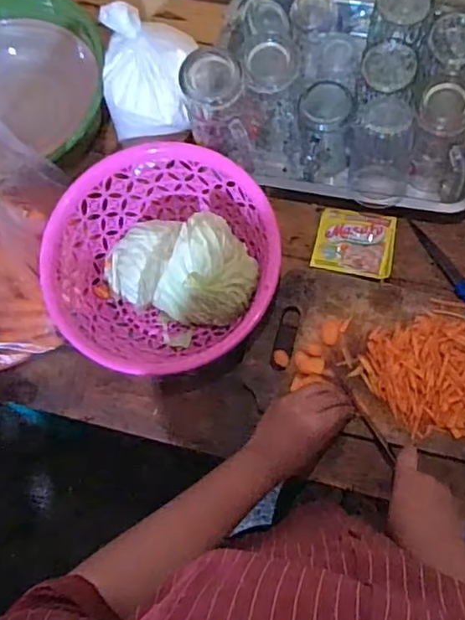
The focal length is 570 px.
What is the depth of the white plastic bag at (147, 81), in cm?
63.0
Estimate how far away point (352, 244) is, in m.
0.676
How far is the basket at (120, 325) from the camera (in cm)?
65.6
